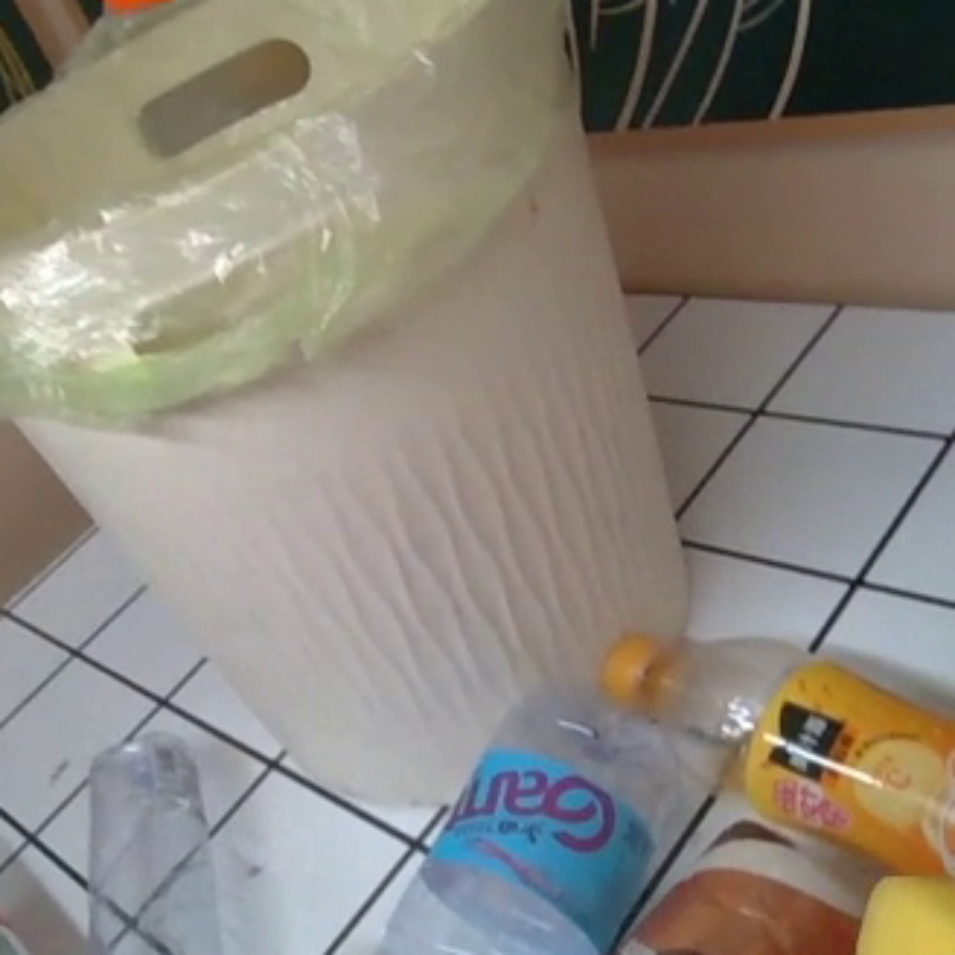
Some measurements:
If the gripper closed right now aiming at the orange-labelled bottle at column 927, row 796, on which side of the orange-labelled bottle at column 927, row 796, from the camera's view, would the gripper close, right or left?
Answer: left
If a person looks straight into the lens, is the blue-labelled bottle at column 543, row 866 on their left side relative to the orange-labelled bottle at column 927, row 796?
Answer: no
